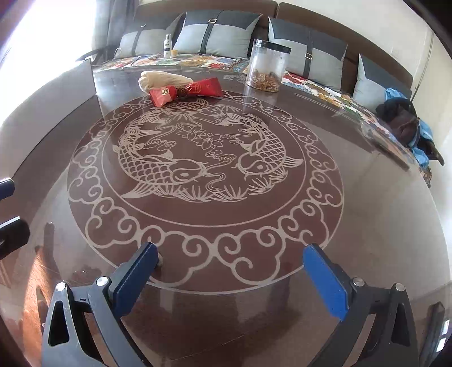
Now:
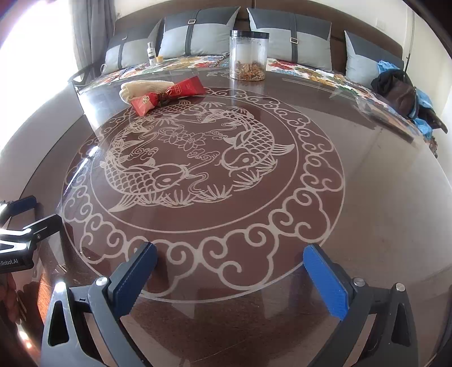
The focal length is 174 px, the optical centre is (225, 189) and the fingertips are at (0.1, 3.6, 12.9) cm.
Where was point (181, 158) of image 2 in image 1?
[199, 156]
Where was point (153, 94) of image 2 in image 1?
[173, 87]
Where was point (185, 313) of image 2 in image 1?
[195, 304]
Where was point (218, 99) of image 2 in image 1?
[235, 104]
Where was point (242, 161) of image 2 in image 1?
[256, 168]
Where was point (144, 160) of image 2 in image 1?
[161, 151]
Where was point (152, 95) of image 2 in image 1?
[172, 88]
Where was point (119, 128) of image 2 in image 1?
[134, 115]
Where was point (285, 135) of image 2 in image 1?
[295, 149]
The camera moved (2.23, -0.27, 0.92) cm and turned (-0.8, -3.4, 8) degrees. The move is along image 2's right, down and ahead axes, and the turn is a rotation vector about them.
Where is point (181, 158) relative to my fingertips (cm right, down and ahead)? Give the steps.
Match in image 1: (199, 156)
Lens distortion: small
With the camera's turn undone = (199, 156) rotated by (0.8, 3.4, -8) degrees = (205, 157)
Parallax in x = 205 - 181 = 24 px
Pixels from centre = 205 - 225 = -20 px
Depth = (focal length · move right - pixels from centre · move ahead) / parallax = (174 · 2.23 - (-20) · 0.92) / 24 = (388.02 - (-18.4)) / 24 = 406.42 / 24 = 16.9 cm
Right of the camera ≈ -4.4 cm
Down from the camera ≈ -3.1 cm
Offset = (right, down, depth) - fingertips = (-4.4, -3.1, 16.9) - (0.1, 3.6, 12.9) = (-4.5, -6.7, 4.0) cm
Between the fingers? no
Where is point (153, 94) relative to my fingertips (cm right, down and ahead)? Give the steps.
Match in image 1: (173, 87)
Lens distortion: too large to triangulate
Estimated depth ≈ 23.3 cm
Right of the camera ≈ -11.7 cm
Down from the camera ≈ -15.4 cm
Offset = (right, down, depth) - fingertips = (-11.7, -15.4, 23.3) - (0.1, 3.6, 12.9) = (-11.8, -19.0, 10.4) cm
Between the fingers? no
